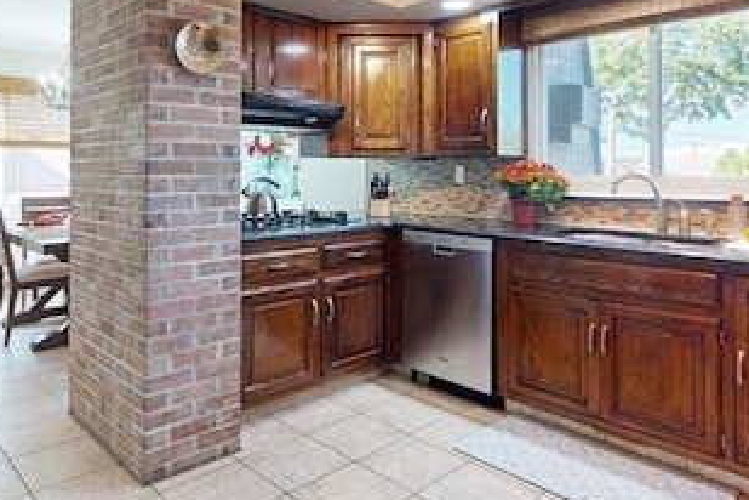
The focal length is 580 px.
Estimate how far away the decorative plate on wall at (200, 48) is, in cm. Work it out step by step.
Edge pixels: (173, 48), (227, 48)
Actual span: about 21.9 cm
Span in the image = 227 - 173 = 54 px
Depth = focal length * actual span / span in the image = 580 * 21.9 / 54 = 235.2 cm
